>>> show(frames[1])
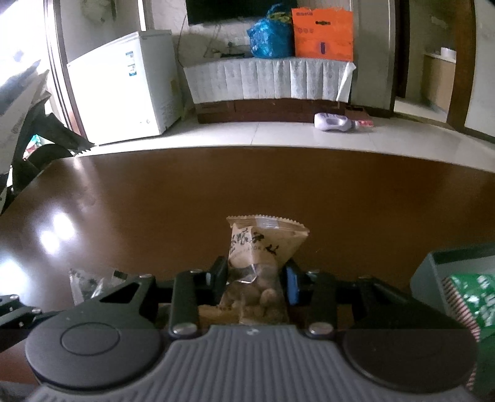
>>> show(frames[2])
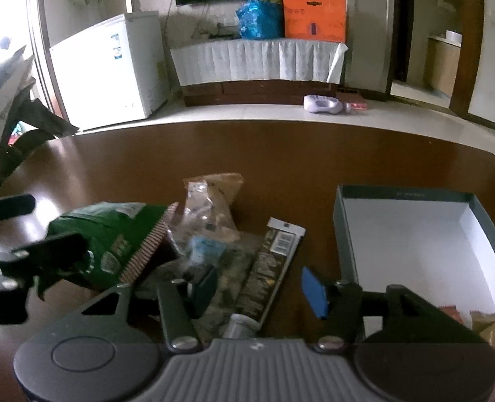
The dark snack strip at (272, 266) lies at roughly 0.6 feet from the camera.
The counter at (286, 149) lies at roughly 1.1 feet from the camera.
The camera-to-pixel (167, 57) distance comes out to 6.1 feet.
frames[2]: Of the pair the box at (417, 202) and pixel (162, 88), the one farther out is pixel (162, 88).
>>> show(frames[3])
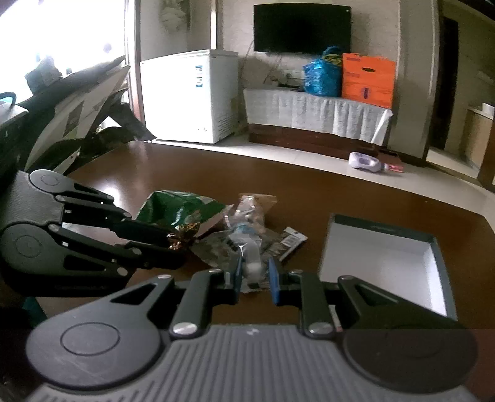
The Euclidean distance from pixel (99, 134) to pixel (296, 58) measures 6.0 feet.
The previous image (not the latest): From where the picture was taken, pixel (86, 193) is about 1.0 feet away.
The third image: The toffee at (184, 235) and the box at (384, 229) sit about 0.9 feet from each other.
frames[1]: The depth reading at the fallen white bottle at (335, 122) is 4.7 feet.
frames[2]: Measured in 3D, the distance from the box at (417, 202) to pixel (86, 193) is 1.4 feet.
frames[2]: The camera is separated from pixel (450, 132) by 4.8 feet.
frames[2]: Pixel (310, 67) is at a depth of 4.8 feet.
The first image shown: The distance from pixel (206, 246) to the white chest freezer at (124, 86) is 5.8 feet.
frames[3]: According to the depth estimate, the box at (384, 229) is 0.9 feet from the camera.
